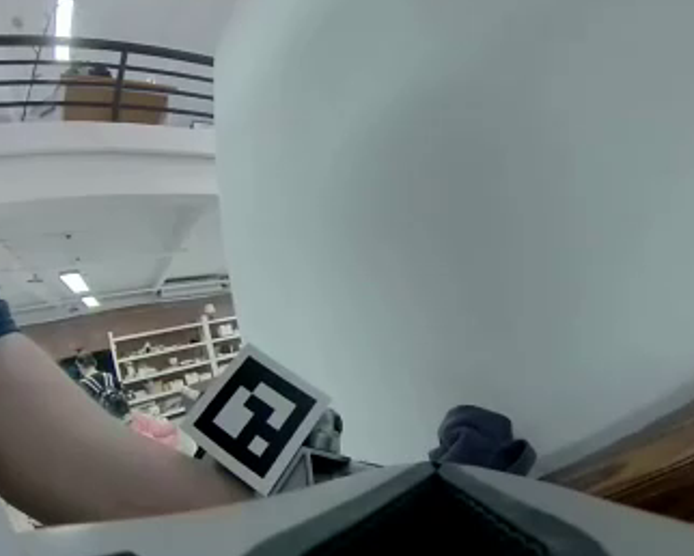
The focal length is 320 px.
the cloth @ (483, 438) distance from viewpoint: 20.3 centimetres
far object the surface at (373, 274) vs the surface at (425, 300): the surface at (373, 274)
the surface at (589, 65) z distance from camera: 16.6 centimetres
